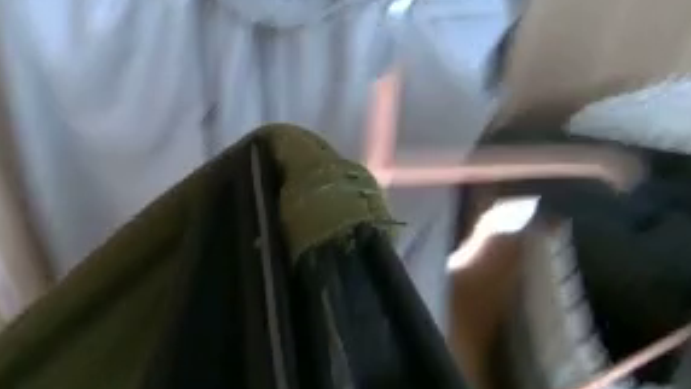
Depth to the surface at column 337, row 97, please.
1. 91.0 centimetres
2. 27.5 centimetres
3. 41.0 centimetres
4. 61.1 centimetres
4.

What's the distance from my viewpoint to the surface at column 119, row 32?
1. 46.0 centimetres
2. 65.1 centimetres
2.

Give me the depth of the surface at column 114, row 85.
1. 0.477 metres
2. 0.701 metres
2.

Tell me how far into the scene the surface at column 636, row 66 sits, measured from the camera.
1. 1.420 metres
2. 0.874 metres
1.

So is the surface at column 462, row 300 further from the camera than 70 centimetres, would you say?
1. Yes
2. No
1.

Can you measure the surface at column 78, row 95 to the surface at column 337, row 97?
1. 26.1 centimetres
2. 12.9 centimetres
1.

